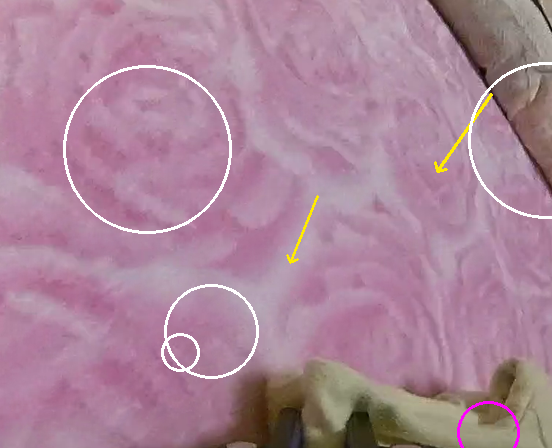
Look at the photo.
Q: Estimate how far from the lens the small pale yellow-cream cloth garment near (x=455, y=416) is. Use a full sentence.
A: Along the camera's viewing axis, the small pale yellow-cream cloth garment near (x=455, y=416) is 15.7 cm out.
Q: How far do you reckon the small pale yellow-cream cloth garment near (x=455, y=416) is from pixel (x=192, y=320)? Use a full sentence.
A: The 3D distance between the small pale yellow-cream cloth garment near (x=455, y=416) and pixel (x=192, y=320) comes to 8.6 cm.
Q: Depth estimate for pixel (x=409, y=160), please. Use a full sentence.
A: In this image, the depth of pixel (x=409, y=160) is roughly 29.0 cm.
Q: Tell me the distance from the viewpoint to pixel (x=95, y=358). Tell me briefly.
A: From the lens, pixel (x=95, y=358) is about 12.7 cm away.
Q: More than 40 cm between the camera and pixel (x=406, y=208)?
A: no
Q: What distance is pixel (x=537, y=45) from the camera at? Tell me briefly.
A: The depth of pixel (x=537, y=45) is 41.5 cm.
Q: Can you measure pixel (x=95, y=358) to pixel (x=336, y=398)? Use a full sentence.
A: Pixel (x=336, y=398) lies at a distance from pixel (x=95, y=358) of about 6.4 cm.
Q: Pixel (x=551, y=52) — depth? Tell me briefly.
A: The camera's distance to pixel (x=551, y=52) comes out to 41.9 cm.
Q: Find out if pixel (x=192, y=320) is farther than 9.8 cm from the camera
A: yes
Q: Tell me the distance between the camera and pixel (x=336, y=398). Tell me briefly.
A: The camera's distance to pixel (x=336, y=398) comes out to 13.9 cm.
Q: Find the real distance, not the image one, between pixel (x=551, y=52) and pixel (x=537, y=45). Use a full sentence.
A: The direct distance between pixel (x=551, y=52) and pixel (x=537, y=45) works out to 1.6 cm.
